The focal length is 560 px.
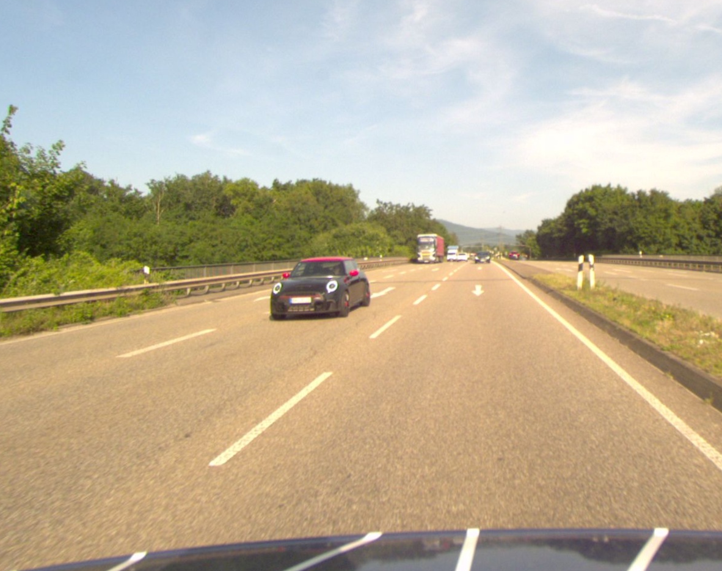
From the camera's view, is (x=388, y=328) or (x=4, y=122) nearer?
(x=388, y=328)

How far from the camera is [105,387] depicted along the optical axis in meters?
8.27

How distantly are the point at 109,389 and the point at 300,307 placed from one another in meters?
5.40

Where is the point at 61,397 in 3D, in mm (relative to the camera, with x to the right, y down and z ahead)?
(-3497, 1334, 7851)

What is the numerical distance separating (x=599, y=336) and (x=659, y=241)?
6775 cm

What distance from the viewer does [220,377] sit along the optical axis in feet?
27.1

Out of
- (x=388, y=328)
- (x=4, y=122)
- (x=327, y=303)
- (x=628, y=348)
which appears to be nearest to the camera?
(x=628, y=348)

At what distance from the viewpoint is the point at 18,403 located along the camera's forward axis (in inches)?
307

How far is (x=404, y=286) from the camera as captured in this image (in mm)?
24872

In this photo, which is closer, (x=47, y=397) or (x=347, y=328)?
(x=47, y=397)

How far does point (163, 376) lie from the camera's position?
860 cm

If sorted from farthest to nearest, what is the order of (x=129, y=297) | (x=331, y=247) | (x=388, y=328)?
(x=331, y=247) > (x=129, y=297) > (x=388, y=328)

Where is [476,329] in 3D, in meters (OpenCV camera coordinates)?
(2.42, 0.89, 10.93)

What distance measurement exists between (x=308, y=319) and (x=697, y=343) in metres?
9.48

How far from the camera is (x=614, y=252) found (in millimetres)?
65968

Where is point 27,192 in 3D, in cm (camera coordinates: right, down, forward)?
(-1008, -301, 2001)

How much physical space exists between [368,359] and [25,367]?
555 cm

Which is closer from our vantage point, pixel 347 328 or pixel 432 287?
pixel 347 328

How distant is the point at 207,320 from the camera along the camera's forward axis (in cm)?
1556

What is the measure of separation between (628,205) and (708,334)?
70.4 m

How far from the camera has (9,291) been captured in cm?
1517

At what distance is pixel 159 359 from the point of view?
10.0m

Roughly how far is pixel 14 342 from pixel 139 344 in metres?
2.80
